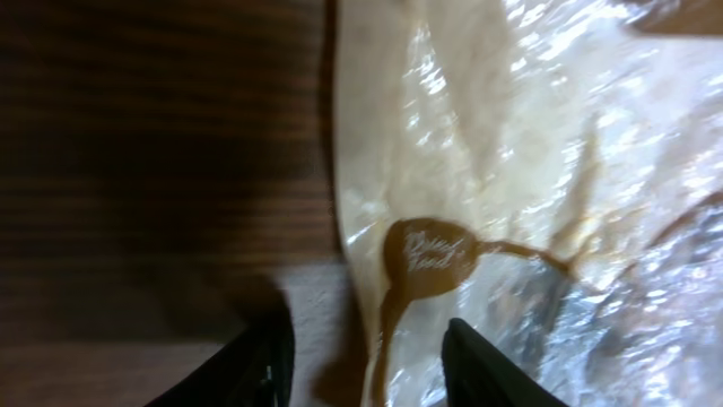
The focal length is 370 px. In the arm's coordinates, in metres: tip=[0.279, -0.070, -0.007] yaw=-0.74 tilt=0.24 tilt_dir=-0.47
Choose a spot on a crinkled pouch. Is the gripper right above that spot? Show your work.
Crinkled pouch: at (531, 107)
Where the gripper would land: (355, 322)
Offset right in the picture ≈ 0.041 m
Offset up in the picture ≈ 0.055 m
Picture right, in the arm's axes = (cos(yaw), sin(yaw)) = (cos(-0.74), sin(-0.74)) = (0.738, -0.674)
Picture up, in the arm's axes = (-sin(yaw), cos(yaw)) = (0.674, 0.738)
Move = offset right × picture right + offset up × picture up = 0.041 × (0.738, -0.674) + 0.055 × (0.674, 0.738) = (0.067, 0.013) m
Goal = tip + move = (0.279, -0.070) + (0.067, 0.013) = (0.346, -0.057) m
Distance to move = √(0.067² + 0.013²) = 0.068 m
Lined up (within 0.02 m)? 0.068 ≥ 0.02, so no
